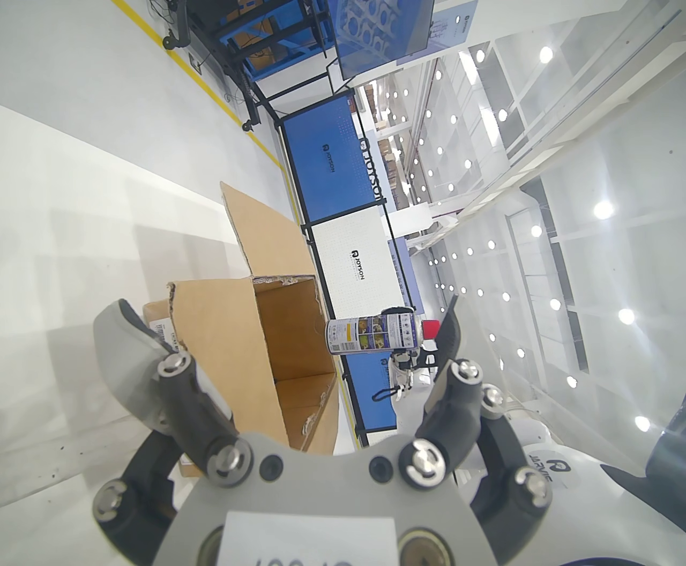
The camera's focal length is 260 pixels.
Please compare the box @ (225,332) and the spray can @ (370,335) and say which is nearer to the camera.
Closer: the box

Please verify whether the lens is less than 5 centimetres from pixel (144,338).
No

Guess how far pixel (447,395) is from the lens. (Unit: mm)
Its depth is about 75 millimetres.

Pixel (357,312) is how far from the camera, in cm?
It's about 333.7 centimetres away.

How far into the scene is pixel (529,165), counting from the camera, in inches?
Pixel (529,165) sits about 146.6 inches away.

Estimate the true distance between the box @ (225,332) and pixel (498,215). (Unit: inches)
It's about 245.3 inches.

